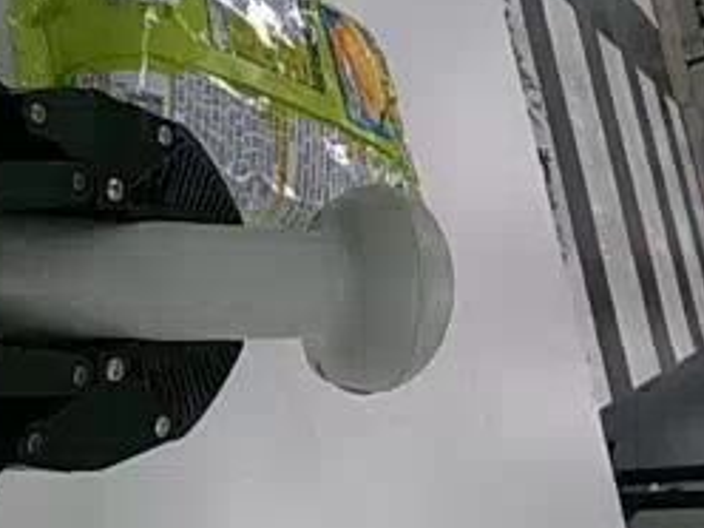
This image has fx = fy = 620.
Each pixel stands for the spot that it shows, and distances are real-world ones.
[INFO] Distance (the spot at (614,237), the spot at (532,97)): 3.2 feet
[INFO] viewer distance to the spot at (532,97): 9.1 feet
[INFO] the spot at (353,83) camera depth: 1.1 feet
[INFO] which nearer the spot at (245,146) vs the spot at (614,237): The spot at (245,146)
